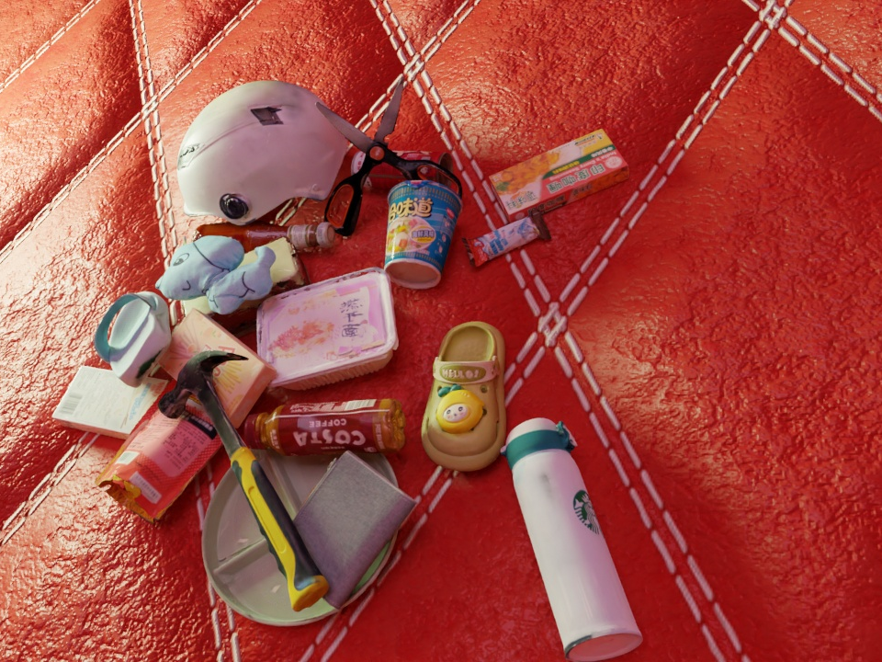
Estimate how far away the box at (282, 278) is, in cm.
111.1
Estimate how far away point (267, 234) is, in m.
1.14
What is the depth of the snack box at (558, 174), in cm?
106.9
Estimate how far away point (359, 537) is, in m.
0.83
